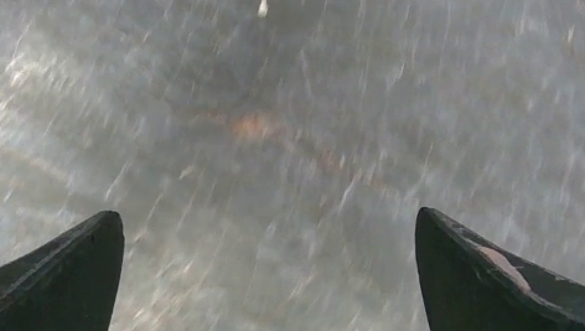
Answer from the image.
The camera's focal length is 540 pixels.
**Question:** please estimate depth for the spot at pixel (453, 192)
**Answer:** 12 inches

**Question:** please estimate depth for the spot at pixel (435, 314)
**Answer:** 5 inches

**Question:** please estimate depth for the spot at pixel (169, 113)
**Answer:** 10 inches

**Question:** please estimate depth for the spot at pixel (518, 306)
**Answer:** 3 inches

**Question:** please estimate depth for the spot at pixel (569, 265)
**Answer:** 13 inches

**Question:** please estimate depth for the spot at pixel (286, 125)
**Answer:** 10 inches

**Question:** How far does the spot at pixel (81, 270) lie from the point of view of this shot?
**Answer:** 5 inches

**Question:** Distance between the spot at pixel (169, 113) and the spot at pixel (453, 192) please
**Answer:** 6 inches

